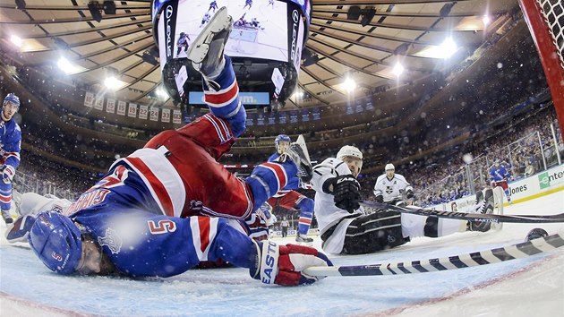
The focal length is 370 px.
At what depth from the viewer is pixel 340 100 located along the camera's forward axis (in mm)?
18938

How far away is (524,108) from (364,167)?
32.1 feet

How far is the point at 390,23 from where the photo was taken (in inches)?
433

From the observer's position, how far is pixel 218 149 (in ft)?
7.18

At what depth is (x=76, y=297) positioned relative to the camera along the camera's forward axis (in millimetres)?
1062

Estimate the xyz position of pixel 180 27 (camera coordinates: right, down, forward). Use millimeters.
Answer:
(-2215, -2859, 8086)

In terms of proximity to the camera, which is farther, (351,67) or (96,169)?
(96,169)

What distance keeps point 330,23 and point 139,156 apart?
388 inches

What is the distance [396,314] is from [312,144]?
785 inches

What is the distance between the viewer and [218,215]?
2.01 metres

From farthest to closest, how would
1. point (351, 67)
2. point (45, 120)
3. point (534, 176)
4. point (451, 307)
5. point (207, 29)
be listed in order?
point (45, 120) > point (351, 67) > point (534, 176) > point (207, 29) > point (451, 307)

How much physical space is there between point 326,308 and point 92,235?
1.00 meters

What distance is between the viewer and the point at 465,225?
104 inches

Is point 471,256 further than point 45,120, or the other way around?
point 45,120

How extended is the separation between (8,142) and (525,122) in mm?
12896

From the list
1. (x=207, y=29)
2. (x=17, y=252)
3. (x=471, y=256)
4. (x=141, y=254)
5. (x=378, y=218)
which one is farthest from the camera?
(x=378, y=218)

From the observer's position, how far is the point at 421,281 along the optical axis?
3.96ft

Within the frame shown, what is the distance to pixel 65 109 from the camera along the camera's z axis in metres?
17.0

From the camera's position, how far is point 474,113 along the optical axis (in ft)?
50.3

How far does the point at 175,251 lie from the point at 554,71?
128 centimetres

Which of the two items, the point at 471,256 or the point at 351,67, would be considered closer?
the point at 471,256

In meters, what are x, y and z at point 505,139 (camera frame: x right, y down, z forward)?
(7.33, -0.63, 12.16)

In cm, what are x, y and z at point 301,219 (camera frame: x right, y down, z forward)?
(31, 100, 606)
